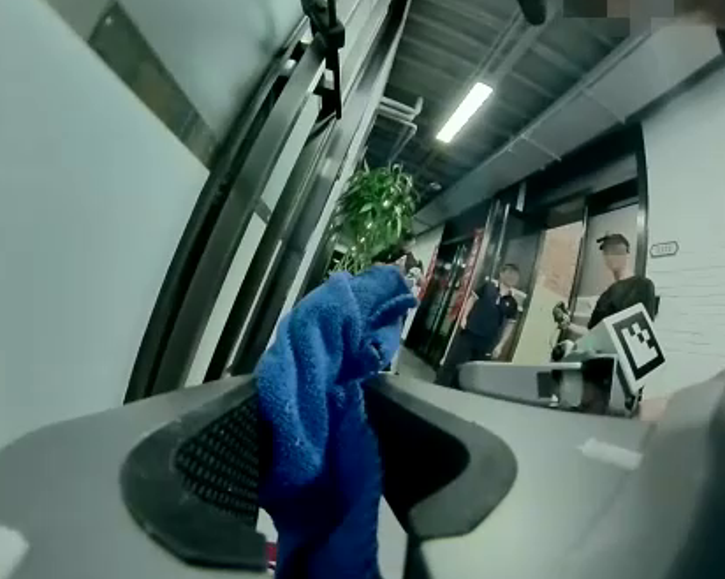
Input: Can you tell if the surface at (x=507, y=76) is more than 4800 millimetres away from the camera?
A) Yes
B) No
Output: B
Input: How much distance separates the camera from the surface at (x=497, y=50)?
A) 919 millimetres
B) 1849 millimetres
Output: B
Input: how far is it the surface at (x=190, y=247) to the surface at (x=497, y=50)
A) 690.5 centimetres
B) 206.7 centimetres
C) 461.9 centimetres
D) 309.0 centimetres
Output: D
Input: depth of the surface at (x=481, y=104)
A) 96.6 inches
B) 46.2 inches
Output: A
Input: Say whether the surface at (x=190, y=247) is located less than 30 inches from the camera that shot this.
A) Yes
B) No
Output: A
